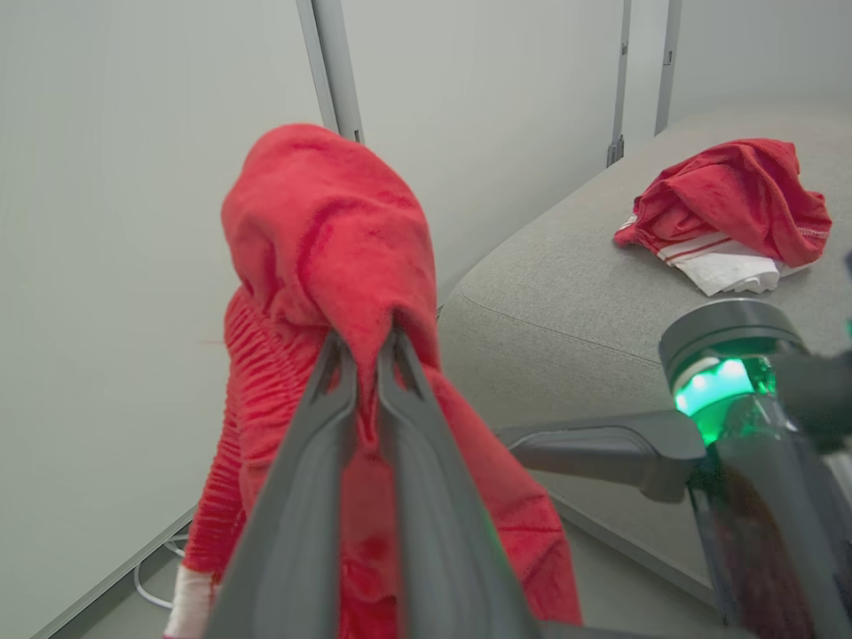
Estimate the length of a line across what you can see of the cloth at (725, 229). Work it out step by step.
Physical size: about 14.3 cm
Edge pixels: (685, 160), (761, 291)
Size in the image = sqrt((761 - 685)^2 + (291 - 160)^2) = 151 px
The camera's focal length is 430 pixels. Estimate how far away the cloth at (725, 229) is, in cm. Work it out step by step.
Depth = focal length * physical size / size in the image = 430 * 14.3 / 151 = 40.7 cm
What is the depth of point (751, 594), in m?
0.09
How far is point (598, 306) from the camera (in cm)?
43.5
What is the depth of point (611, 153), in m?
1.41
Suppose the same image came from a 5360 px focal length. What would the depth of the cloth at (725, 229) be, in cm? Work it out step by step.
Depth = focal length * physical size / size in the image = 5360 * 14.3 / 151 = 507.6 cm
